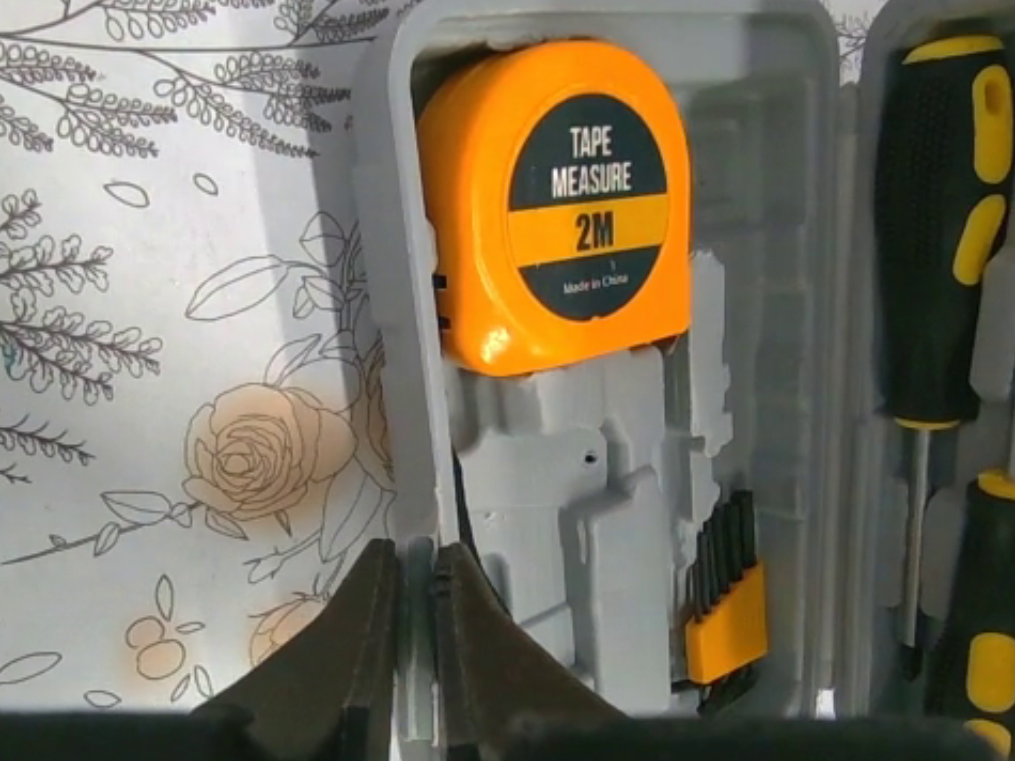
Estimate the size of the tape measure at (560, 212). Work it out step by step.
Actual size ≈ 5.2 cm
Edges: (541, 45), (577, 360)
Size in pixels = √((577 − 541)² + (360 − 45)²) = 317 px
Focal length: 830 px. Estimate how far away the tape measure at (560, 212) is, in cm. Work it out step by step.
Distance = focal length × actual size ÷ size in pixels = 830 × 5.2 ÷ 317 = 13.6 cm
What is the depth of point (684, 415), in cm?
19.1
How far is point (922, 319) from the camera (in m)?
0.169
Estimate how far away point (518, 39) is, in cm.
13.7
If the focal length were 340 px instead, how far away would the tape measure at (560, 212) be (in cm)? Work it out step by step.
Distance = focal length × actual size ÷ size in pixels = 340 × 5.2 ÷ 317 = 5.6 cm
